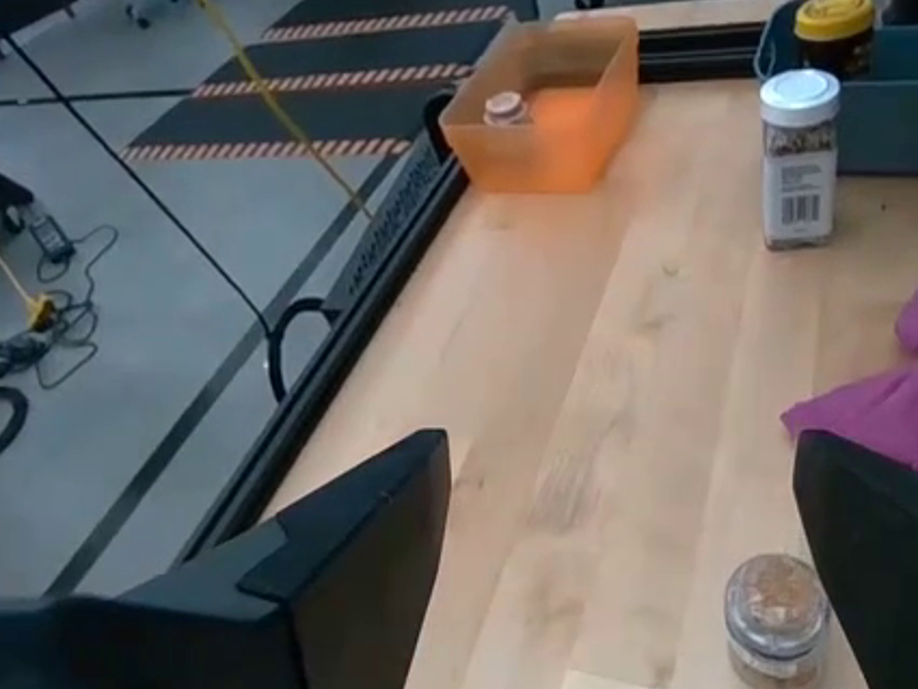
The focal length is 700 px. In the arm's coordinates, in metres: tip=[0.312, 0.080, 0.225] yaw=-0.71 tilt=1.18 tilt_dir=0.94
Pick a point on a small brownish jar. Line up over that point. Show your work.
Small brownish jar: pixel (774, 610)
Spot straight below the gripper: below the image
Offset right in the image ≈ 0.034 m
Offset up in the image ≈ 0.057 m
Image right, in the arm's axes = (cos(yaw), sin(yaw)) = (cos(-0.71), sin(-0.71)) = (0.758, -0.652)
Image up, in the arm's axes = (-sin(yaw), cos(yaw)) = (0.652, 0.758)
Move = offset right * image right + offset up * image up = 0.034 * (0.758, -0.652) + 0.057 * (0.652, 0.758) = (0.063, 0.021) m
Target = tip + move = (0.312, 0.080) + (0.063, 0.021) = (0.375, 0.101) m
Length of the move = sqrt(0.063^2 + 0.021^2) = 0.066 m
Lined up before the move (within 0.02 m)? 0.066 >= 0.02, so no
